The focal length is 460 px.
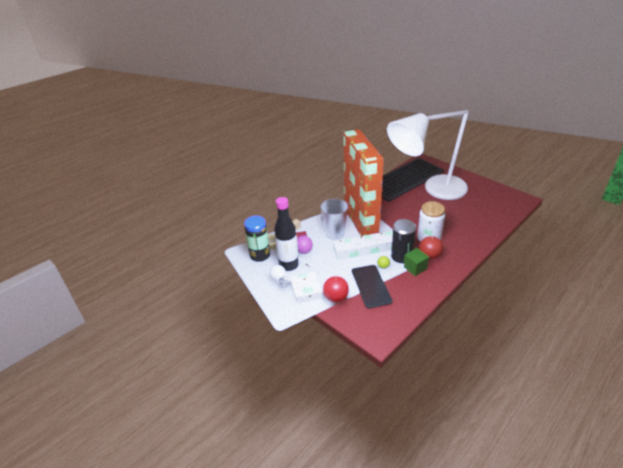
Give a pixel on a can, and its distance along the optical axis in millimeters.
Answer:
[402, 239], 1291 millimeters

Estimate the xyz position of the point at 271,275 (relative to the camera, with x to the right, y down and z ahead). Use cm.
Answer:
(-11.1, 11.6, 130.3)

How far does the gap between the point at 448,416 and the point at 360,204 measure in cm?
88.8

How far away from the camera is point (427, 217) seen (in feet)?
4.458

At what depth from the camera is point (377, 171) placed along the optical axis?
129.0cm

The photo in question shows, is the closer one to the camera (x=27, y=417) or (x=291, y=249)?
(x=291, y=249)

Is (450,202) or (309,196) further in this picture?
(309,196)

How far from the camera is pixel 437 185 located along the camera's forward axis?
1643 mm

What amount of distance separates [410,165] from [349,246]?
565mm

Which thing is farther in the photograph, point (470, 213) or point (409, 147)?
point (470, 213)

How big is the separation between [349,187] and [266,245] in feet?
1.085

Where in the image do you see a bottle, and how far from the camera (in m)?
(286, 237), 1.275 m

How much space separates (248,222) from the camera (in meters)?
1.328

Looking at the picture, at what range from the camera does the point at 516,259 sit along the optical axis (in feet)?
7.580

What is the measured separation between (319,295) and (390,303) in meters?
0.194

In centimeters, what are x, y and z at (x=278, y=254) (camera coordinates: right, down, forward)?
(-9.3, 5.7, 132.7)

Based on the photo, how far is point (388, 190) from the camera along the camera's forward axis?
5.356ft

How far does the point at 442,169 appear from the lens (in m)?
1.732

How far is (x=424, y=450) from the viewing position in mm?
1588

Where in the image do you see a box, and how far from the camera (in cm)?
(362,182), 132.7 cm
